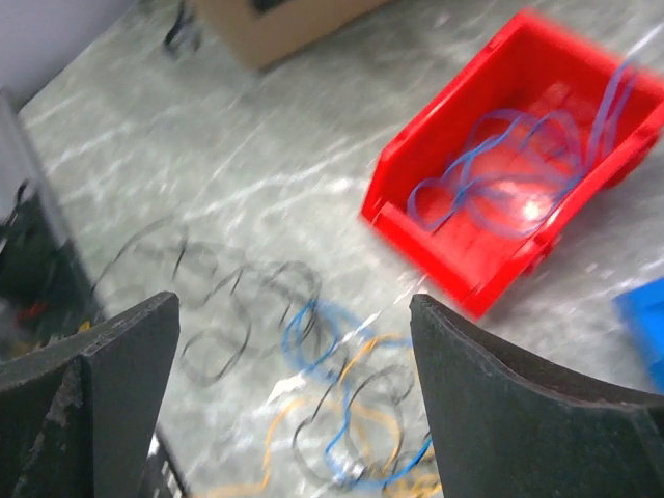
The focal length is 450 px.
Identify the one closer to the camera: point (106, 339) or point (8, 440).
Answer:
Point (8, 440)
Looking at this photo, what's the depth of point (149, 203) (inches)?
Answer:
Approx. 18.2 inches
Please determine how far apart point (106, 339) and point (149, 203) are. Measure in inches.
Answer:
Approx. 15.7 inches
